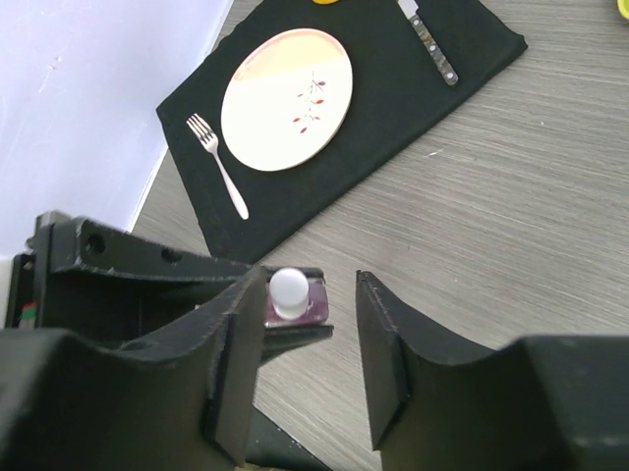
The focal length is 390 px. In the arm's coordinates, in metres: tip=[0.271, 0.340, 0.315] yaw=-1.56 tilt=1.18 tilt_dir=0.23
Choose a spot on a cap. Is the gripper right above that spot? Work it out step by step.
Cap: at (289, 289)
Going straight down, the gripper lands at: (312, 282)
Gap right in the image ≈ -0.009 m
Gap up in the image ≈ -0.003 m
Image right, in the arm's axes = (cos(yaw), sin(yaw)) = (cos(-1.56), sin(-1.56)) = (0.011, -1.000)
Image up, in the arm's axes = (-sin(yaw), cos(yaw)) = (1.000, 0.011)
Move = gap right × image right + gap up × image up = -0.009 × (0.011, -1.000) + (-0.003) × (1.000, 0.011) = (-0.003, 0.009) m
Target = tip + move = (0.271, 0.340) + (-0.003, 0.009) = (0.268, 0.349) m
Distance to move = √((-0.003)² + 0.009²) = 0.009 m
Lined up (within 0.02 m)? 0.009 < 0.02, so yes
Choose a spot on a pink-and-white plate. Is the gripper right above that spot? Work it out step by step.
Pink-and-white plate: at (287, 98)
Going straight down, the gripper lands at: (312, 282)
Gap right in the image ≈ -0.183 m
Gap up in the image ≈ 0.297 m
Image right, in the arm's axes = (cos(yaw), sin(yaw)) = (cos(-1.56), sin(-1.56)) = (0.011, -1.000)
Image up, in the arm's axes = (-sin(yaw), cos(yaw)) = (1.000, 0.011)
Move = gap right × image right + gap up × image up = -0.183 × (0.011, -1.000) + 0.297 × (1.000, 0.011) = (0.295, 0.186) m
Target = tip + move = (0.271, 0.340) + (0.295, 0.186) = (0.566, 0.526) m
Distance to move = √(0.295² + 0.186²) = 0.349 m
Lined up (within 0.02 m)? 0.349 ≥ 0.02, so no
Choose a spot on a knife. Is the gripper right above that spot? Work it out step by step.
Knife: at (428, 44)
Going straight down, the gripper lands at: (312, 282)
Gap right in the image ≈ 0.011 m
Gap up in the image ≈ 0.310 m
Image right, in the arm's axes = (cos(yaw), sin(yaw)) = (cos(-1.56), sin(-1.56)) = (0.011, -1.000)
Image up, in the arm's axes = (-sin(yaw), cos(yaw)) = (1.000, 0.011)
Move = gap right × image right + gap up × image up = 0.011 × (0.011, -1.000) + 0.310 × (1.000, 0.011) = (0.310, -0.008) m
Target = tip + move = (0.271, 0.340) + (0.310, -0.008) = (0.581, 0.332) m
Distance to move = √(0.310² + (-0.008)²) = 0.310 m
Lined up (within 0.02 m)? 0.310 ≥ 0.02, so no
